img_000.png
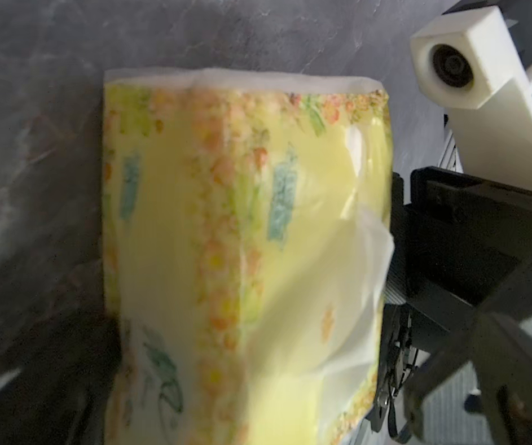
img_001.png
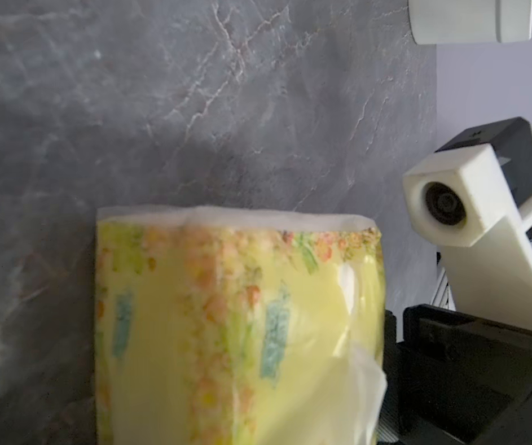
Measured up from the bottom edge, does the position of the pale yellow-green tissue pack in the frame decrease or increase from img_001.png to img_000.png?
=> increase
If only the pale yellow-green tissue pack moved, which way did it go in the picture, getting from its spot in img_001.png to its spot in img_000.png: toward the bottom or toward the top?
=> toward the top
